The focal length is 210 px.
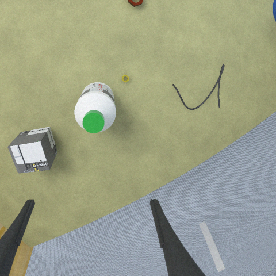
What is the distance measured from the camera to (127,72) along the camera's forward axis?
0.400m

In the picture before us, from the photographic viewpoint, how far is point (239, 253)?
2.078m

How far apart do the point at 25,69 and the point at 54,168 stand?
233 millimetres

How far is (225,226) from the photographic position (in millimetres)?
1783

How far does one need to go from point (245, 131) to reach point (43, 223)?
0.595 m

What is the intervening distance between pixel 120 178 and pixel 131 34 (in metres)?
0.318

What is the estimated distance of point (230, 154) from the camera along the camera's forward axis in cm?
143.8

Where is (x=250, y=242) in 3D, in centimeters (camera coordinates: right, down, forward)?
(133.0, 115.9, 201.5)

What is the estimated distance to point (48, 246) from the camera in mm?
1632

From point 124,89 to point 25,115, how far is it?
21.6 centimetres

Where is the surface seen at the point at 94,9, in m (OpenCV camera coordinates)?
(-0.071, -0.238, 0.340)

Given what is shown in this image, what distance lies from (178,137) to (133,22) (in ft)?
0.848

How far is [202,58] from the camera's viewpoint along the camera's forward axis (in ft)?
1.334

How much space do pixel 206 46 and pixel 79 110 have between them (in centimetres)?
28.7

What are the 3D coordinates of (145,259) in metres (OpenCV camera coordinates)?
(0.115, 1.167, 1.842)

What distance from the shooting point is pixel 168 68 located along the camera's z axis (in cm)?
40.7

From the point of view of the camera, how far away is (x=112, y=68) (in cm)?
39.2

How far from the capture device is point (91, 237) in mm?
1618
